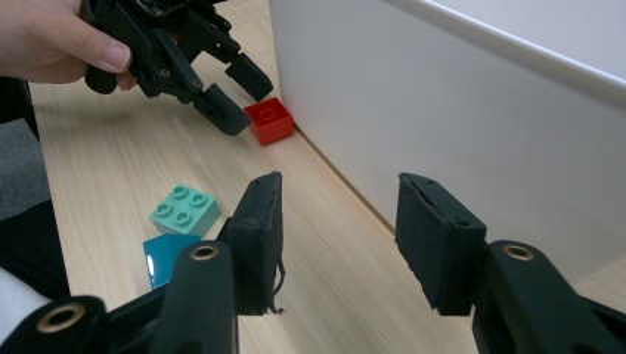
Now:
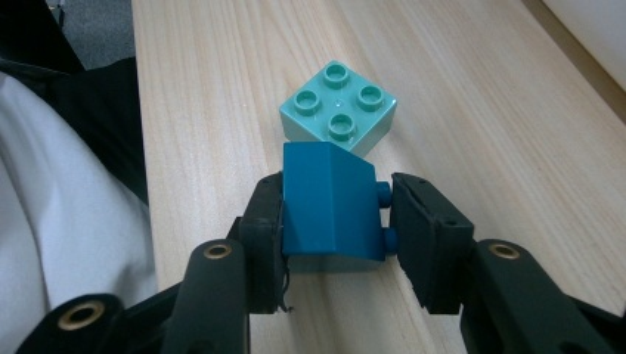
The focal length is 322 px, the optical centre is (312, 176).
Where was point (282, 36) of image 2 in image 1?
[154, 172]
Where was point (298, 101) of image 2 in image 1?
[158, 210]
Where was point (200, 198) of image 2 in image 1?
[106, 281]
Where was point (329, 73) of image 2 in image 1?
[176, 191]
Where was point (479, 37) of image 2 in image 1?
[270, 151]
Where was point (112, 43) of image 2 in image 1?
[13, 186]
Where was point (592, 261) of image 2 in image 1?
[328, 256]
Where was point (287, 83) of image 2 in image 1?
[158, 200]
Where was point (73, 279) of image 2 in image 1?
out of view
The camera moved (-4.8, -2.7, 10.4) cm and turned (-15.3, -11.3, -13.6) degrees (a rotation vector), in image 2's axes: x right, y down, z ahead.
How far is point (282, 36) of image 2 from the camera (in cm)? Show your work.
Match in image 1: (154, 172)
Lens distortion: small
Without the rotation = (154, 172) rotated by (15.3, 11.3, 13.6) degrees = (236, 58)
Shift in x = 236 - 282 = -46 px
Pixels from centre = 236 - 312 = -76 px
Depth = (focal length · move right - pixels from centre · move ahead) / shift = (322 · (-4.8) - (-76) · 10.4) / (-46) = (-1545.6 - (-790.4)) / (-46) = -755.2 / (-46) = 16.4 cm
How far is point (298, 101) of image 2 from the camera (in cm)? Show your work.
Match in image 1: (158, 210)
Lens distortion: small
Without the rotation = (158, 210) rotated by (15.3, 11.3, 13.6) degrees = (234, 96)
Shift in x = 234 - 298 = -64 px
Pixels from centre = 234 - 312 = -78 px
Depth = (focal length · move right - pixels from centre · move ahead) / shift = (322 · (-4.8) - (-78) · 10.4) / (-64) = (-1545.6 - (-811.2)) / (-64) = -734.4 / (-64) = 11.5 cm
